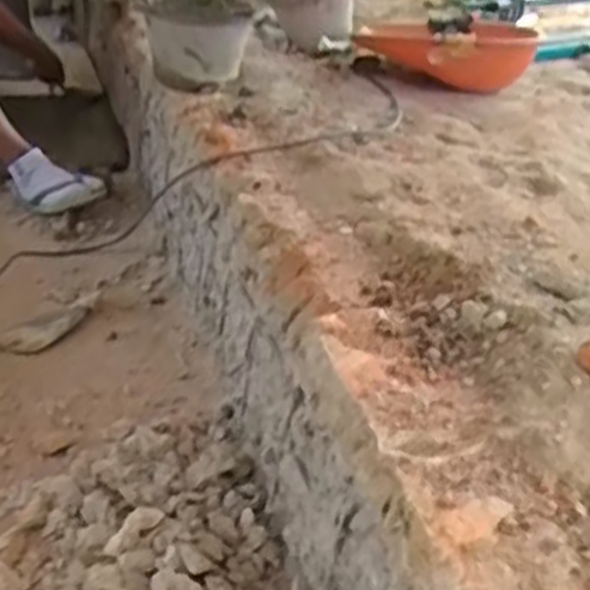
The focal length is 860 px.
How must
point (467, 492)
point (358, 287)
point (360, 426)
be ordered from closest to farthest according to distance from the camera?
1. point (467, 492)
2. point (360, 426)
3. point (358, 287)

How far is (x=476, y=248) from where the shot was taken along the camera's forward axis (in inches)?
41.62

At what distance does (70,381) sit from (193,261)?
0.950 ft

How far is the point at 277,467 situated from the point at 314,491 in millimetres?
114

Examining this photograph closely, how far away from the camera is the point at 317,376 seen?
34.58 inches

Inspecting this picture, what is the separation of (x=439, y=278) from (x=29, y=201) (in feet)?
3.708

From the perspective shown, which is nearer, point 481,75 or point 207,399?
point 207,399

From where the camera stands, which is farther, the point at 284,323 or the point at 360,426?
the point at 284,323

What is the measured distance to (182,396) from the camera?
1.249 meters

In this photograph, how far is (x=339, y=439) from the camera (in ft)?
2.631

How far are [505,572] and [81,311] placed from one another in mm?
986

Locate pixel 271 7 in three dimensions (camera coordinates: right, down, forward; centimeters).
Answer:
(-5.8, -68.1, 206.2)

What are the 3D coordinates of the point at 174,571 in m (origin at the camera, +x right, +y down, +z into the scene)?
(-0.127, 0.291, 0.889)

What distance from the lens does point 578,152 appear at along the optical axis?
1.501m

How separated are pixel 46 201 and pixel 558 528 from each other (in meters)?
1.415

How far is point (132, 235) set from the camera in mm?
1667

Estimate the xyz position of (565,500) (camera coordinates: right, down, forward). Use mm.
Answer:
(217, 166, 696)

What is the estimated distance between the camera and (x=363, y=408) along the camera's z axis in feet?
2.607

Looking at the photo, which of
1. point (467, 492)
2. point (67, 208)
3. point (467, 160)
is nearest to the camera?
point (467, 492)

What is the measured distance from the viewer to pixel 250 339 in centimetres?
107.3

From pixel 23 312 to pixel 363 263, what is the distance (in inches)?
27.67

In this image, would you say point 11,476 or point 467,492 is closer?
point 467,492

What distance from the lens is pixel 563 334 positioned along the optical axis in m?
0.859
